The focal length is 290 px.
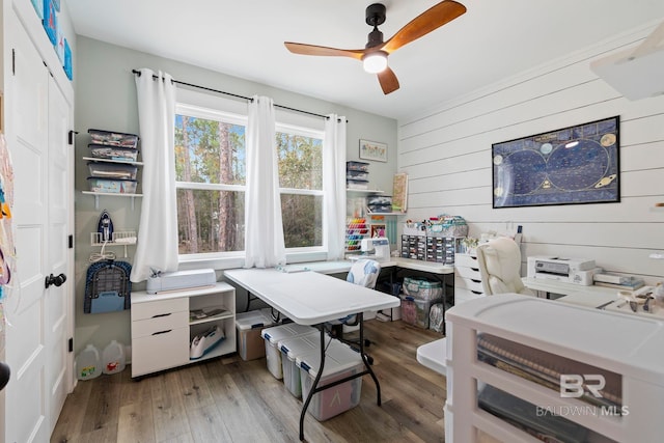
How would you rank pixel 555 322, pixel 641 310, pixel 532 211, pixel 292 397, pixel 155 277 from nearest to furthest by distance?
pixel 555 322
pixel 641 310
pixel 292 397
pixel 155 277
pixel 532 211

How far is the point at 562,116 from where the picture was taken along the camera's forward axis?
270cm

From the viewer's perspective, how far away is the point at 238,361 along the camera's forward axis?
263 centimetres

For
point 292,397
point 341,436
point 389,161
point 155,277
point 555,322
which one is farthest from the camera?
point 389,161

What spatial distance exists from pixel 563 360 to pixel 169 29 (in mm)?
3080

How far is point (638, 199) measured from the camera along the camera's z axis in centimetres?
231

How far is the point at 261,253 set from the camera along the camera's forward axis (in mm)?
3098

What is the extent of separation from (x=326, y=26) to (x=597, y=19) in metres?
2.00

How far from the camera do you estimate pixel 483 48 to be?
257cm

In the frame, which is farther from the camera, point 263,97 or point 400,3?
point 263,97

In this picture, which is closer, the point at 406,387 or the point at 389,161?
the point at 406,387

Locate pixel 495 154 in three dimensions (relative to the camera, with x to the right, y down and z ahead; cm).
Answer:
(178, -73, 321)

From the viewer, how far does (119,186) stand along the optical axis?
240 centimetres

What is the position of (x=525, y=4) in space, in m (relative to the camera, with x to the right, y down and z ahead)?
(1.34, -1.50, 2.04)

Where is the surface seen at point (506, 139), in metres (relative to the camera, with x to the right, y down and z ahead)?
(1.85, -0.87, 3.12)

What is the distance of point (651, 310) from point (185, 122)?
367 cm

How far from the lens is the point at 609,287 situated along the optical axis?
7.36 feet

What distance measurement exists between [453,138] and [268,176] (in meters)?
2.30

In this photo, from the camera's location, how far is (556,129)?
2.74 metres

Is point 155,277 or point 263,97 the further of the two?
point 263,97

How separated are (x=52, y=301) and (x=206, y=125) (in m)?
2.01

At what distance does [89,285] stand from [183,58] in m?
2.15

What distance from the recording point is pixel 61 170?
1.97 metres
